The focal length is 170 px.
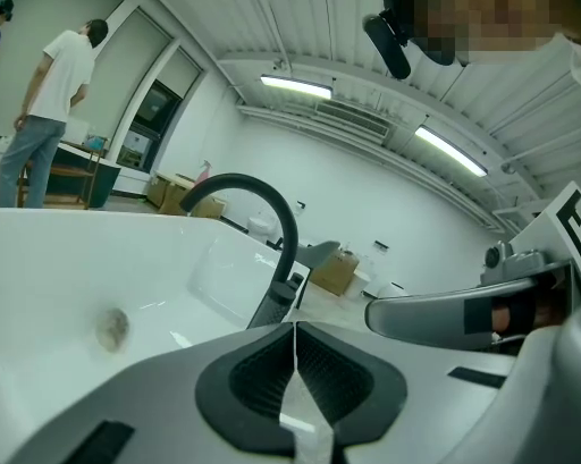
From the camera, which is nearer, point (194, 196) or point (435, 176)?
point (194, 196)

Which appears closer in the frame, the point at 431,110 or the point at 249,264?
the point at 249,264

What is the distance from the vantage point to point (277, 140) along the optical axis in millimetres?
3402

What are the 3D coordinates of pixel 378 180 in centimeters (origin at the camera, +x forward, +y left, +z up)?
(298.4, -164.5, 97.9)

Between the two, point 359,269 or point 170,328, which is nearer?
point 170,328

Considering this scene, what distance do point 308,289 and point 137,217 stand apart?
6.495 feet

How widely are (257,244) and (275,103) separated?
3503 millimetres

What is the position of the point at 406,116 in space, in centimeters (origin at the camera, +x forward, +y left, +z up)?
(193.1, -163.3, 167.6)

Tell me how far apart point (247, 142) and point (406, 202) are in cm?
347.5

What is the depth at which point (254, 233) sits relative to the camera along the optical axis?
2829 mm

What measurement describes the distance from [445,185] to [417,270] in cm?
165.9

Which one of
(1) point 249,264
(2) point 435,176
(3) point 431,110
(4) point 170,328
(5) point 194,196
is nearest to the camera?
(5) point 194,196

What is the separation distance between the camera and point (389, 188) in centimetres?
294.0

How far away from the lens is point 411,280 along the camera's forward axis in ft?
9.378

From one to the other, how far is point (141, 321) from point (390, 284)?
330.1 centimetres

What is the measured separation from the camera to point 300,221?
3324 millimetres

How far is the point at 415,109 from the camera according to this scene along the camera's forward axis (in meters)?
1.723

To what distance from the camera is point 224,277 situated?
1006 mm

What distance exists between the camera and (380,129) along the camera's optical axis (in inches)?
90.41

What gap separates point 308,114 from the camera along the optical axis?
112.69 inches

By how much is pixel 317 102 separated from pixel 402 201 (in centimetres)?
230.1

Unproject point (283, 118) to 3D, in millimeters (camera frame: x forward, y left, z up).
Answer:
(3006, 144, 2186)

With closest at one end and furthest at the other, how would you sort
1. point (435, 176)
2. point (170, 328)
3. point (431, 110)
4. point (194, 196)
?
point (194, 196), point (170, 328), point (431, 110), point (435, 176)
